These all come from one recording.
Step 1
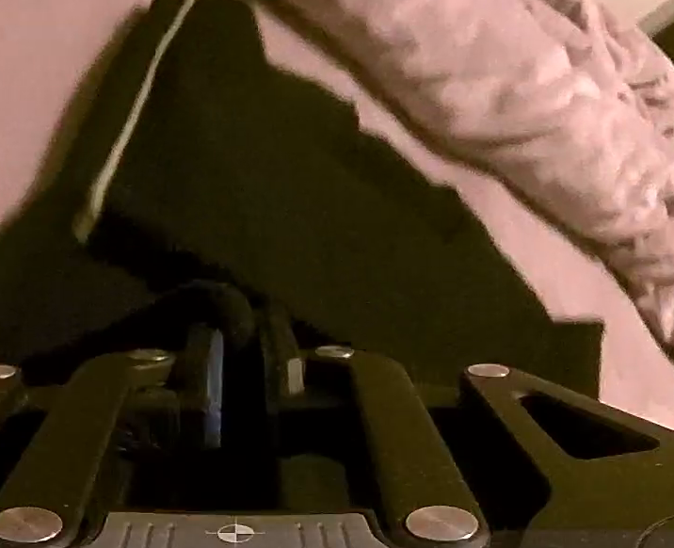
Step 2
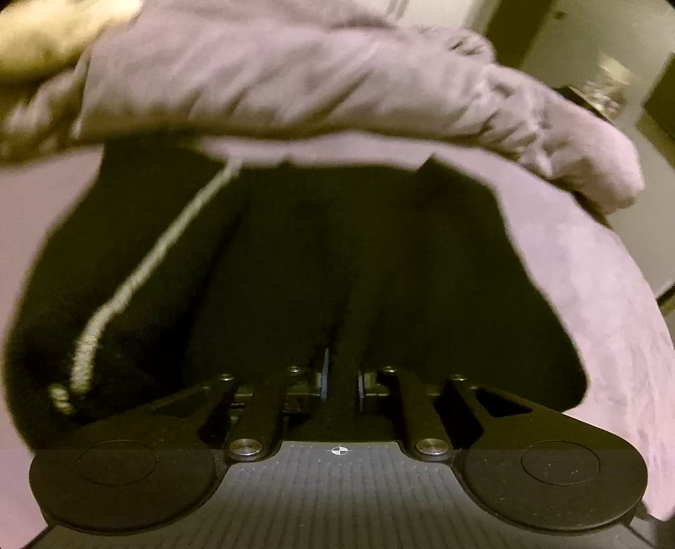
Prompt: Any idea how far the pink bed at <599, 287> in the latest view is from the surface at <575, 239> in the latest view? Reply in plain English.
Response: The distance from the pink bed at <599, 287> in the latest view to the surface at <575, 239> in the latest view is 9.5 cm.

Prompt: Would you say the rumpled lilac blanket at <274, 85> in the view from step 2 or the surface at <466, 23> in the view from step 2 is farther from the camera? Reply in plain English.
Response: Of the pair the rumpled lilac blanket at <274, 85> in the view from step 2 and the surface at <466, 23> in the view from step 2, the one farther out is the surface at <466, 23> in the view from step 2.

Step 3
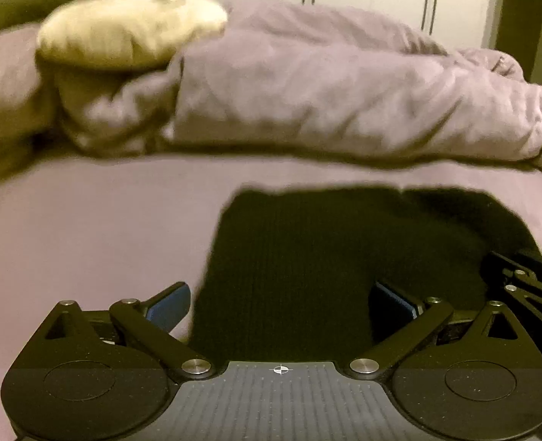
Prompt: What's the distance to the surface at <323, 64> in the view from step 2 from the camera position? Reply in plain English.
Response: The surface at <323, 64> in the view from step 2 has a depth from the camera of 34.6 cm.

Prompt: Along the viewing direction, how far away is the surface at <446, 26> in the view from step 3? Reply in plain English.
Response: The z-distance from the camera to the surface at <446, 26> in the view from step 3 is 126.8 cm.

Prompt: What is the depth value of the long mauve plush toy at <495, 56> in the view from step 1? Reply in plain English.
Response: The camera is separated from the long mauve plush toy at <495, 56> in the view from step 1 by 68.5 cm.

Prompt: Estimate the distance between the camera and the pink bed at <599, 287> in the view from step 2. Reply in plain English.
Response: The depth of the pink bed at <599, 287> in the view from step 2 is 36.3 cm.

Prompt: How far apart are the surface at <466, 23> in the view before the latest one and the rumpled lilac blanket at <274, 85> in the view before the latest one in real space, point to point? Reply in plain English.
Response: The real-world distance between the surface at <466, 23> in the view before the latest one and the rumpled lilac blanket at <274, 85> in the view before the latest one is approximately 192.1 cm.

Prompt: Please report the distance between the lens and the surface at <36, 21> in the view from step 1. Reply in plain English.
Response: The surface at <36, 21> in the view from step 1 appears at a camera distance of 37.9 cm.

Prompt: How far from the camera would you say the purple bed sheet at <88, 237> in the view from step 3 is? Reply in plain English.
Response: The purple bed sheet at <88, 237> in the view from step 3 is at a depth of 24.6 cm.

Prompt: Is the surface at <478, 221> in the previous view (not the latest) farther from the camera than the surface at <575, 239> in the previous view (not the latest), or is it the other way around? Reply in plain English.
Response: Comparing the surface at <575, 239> in the previous view (not the latest) and the surface at <478, 221> in the previous view (not the latest), the more distant object is the surface at <575, 239> in the previous view (not the latest).

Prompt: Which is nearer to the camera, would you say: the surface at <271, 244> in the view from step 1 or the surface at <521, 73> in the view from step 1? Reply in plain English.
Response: Of the surface at <271, 244> in the view from step 1 and the surface at <521, 73> in the view from step 1, the one in front from the camera's view is the surface at <271, 244> in the view from step 1.

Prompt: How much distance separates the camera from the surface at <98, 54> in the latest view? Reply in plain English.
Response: Judging by eye, the surface at <98, 54> in the latest view is 27.0 cm from the camera.

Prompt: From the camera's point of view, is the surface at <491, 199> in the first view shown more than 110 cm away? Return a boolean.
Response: false

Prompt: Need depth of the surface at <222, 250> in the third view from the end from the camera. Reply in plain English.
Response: Judging by eye, the surface at <222, 250> in the third view from the end is 35.3 cm from the camera.

